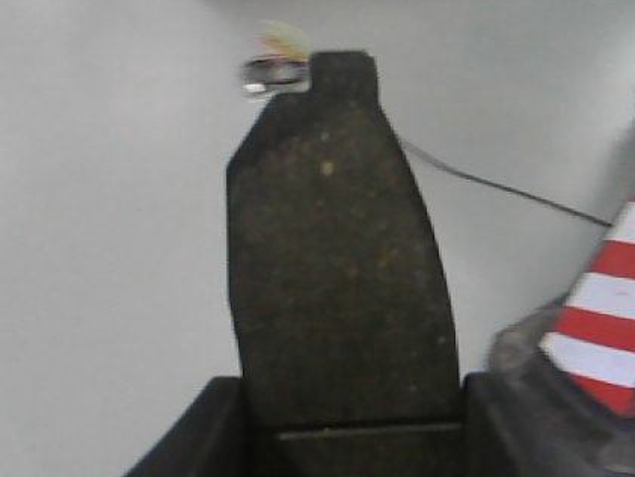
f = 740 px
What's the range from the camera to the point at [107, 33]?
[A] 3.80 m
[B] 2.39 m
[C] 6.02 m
B
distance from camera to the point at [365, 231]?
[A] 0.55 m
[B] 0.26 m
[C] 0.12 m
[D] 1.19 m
C
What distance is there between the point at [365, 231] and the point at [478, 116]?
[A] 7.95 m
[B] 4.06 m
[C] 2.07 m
C
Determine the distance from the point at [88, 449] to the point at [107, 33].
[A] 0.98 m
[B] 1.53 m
B
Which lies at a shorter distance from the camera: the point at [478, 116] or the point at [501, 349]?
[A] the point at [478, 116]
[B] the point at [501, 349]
B
